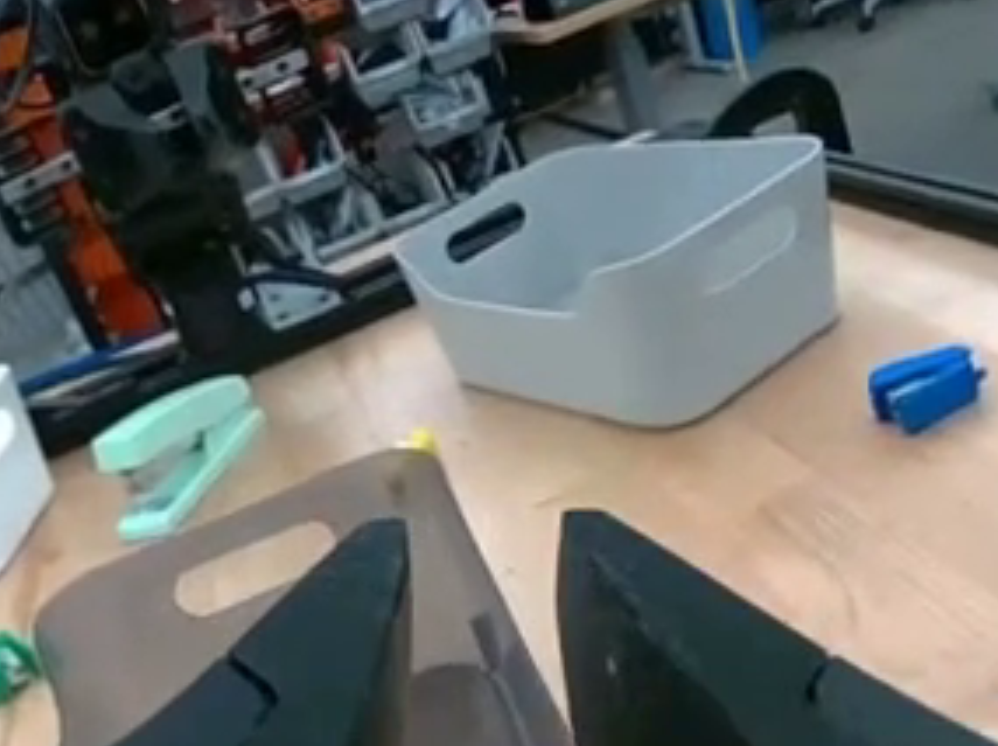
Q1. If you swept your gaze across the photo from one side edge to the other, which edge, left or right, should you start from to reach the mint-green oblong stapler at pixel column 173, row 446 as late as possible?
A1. right

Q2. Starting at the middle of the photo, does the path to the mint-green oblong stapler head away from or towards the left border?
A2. towards

